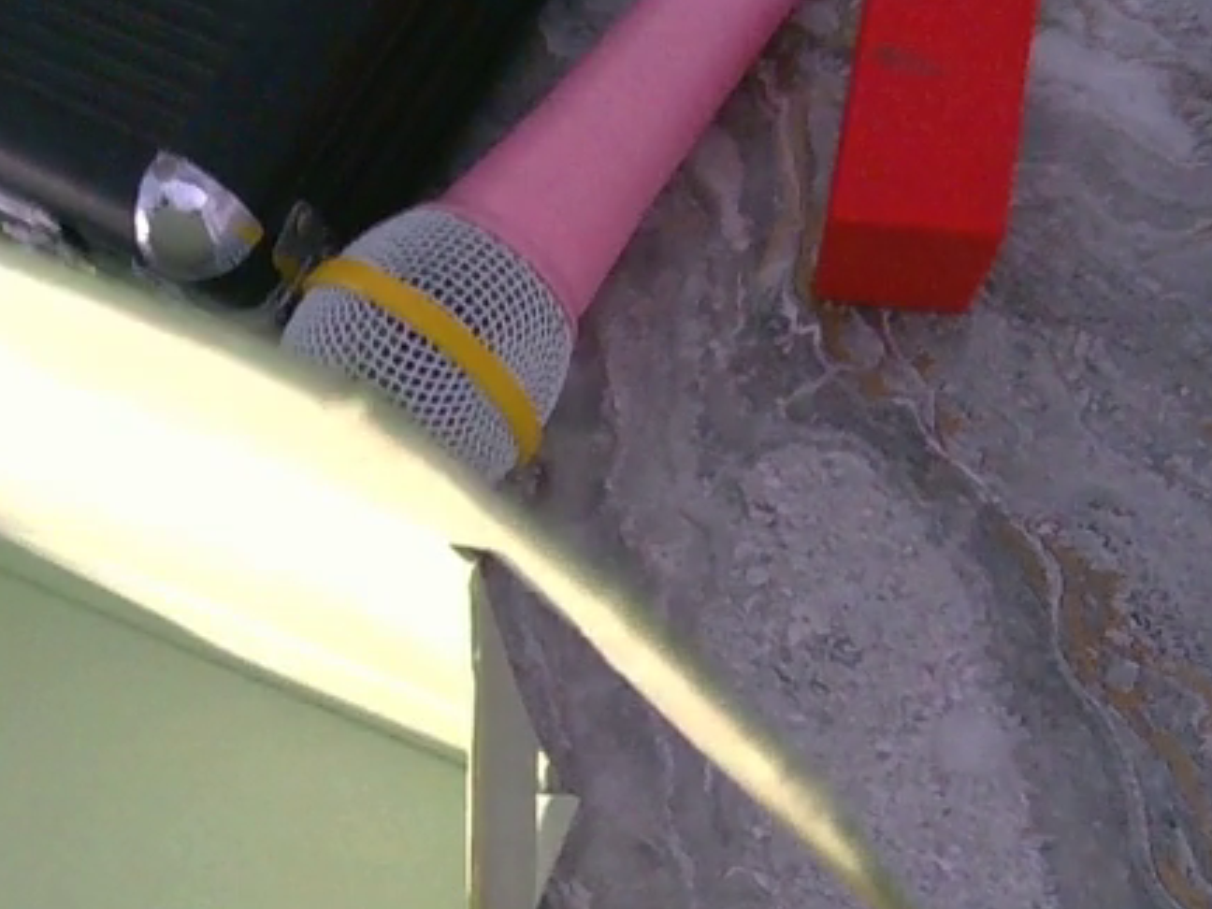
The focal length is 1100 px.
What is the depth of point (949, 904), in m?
0.189
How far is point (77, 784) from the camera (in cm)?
22.6
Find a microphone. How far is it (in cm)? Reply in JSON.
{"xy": [453, 304], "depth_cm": 18.3}
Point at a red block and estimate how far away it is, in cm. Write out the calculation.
Location: (935, 113)
Endpoints: (845, 108), (1019, 139)
Apparent size = sqrt((1019 - 845)^2 + (139 - 108)^2) = 177 px
Real size ≈ 3.0 cm
Distance from the camera = focal length * real size / apparent size = 1100 * 3.0 / 177 = 18.6 cm
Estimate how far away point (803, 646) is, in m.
0.205
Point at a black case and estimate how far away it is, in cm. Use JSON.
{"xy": [211, 85], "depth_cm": 18.3}
